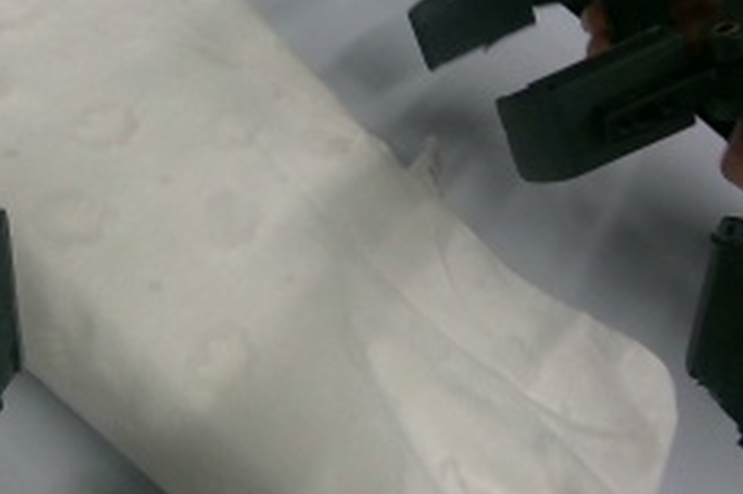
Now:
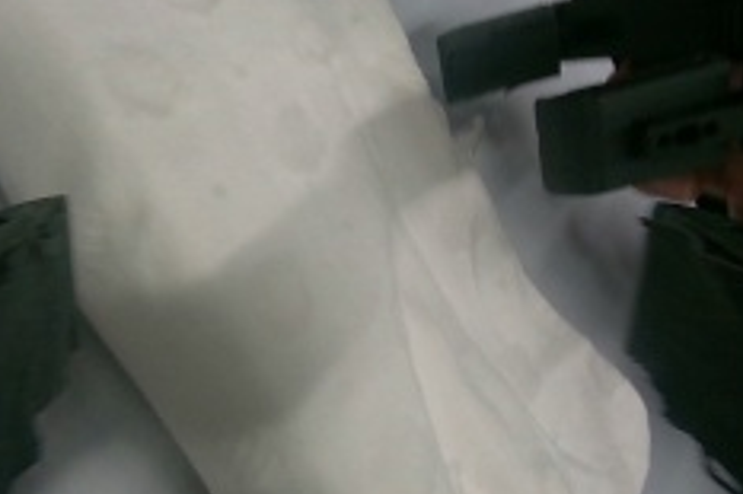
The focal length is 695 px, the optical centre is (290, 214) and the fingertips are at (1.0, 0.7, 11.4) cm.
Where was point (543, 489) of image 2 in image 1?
[546, 464]
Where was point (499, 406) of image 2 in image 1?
[489, 397]
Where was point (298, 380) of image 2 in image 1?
[245, 425]
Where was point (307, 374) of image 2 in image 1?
[254, 417]
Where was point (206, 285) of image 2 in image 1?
[149, 367]
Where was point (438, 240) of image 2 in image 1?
[404, 262]
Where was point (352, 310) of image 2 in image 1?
[298, 352]
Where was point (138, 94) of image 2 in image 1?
[69, 230]
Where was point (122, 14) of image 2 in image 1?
[48, 170]
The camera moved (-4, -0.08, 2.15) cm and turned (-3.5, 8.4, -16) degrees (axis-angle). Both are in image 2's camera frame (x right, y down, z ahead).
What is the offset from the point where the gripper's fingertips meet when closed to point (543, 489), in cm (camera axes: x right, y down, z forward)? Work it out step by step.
Same point in image 1: (546, 464)
Lens distortion: small
Without the rotation = (546, 464) rotated by (3.5, -8.4, 16) degrees = (365, 453)
Parallax in x = 365 − 543 = -178 px
Pixels from centre = 365 − 290 = 75 px
Depth = (focal length × move right − pixels from centre × move ahead) / parallax = (695 × (-4) − 75 × 2.15) / (-178) = (-2780 − 161.25) / (-178) = -2941.25 / (-178) = 16.5 cm
Right of the camera = (x − centre x) × depth / focal length = (543 − 290) × 16.5 / 695 = 6.0 cm
Down from the camera = (y − centre y) × depth / focal length = (489 − 214) × 16.5 / 695 = 6.5 cm
Offset = (right, down, depth) − fingertips = (6.0, 6.5, 16.5) − (1.0, 0.7, 11.4) = (5.0, 5.8, 5.1) cm
Is that point where the fingertips would close? no
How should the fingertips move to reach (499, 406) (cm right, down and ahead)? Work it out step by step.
Same point in image 1: (489, 397)
Lens distortion: small
Without the rotation = (489, 397) rotated by (3.5, -8.4, 16) degrees = (332, 381)
Parallax in x = 332 − 499 = -167 px
Pixels from centre = 332 − 290 = 42 px
Depth = (focal length × move right − pixels from centre × move ahead) / parallax = (695 × (-4) − 42 × 2.15) / (-167) = (-2780 − 90.3) / (-167) = -2870.3 / (-167) = 17.2 cm
Right of the camera = (x − centre x) × depth / focal length = (499 − 290) × 17.2 / 695 = 5.2 cm
Down from the camera = (y − centre y) × depth / focal length = (406 − 214) × 17.2 / 695 = 4.8 cm
Offset = (right, down, depth) − fingertips = (5.2, 4.8, 17.2) − (1.0, 0.7, 11.4) = (4.2, 4.1, 5.8) cm
Is that point where the fingertips would close? no
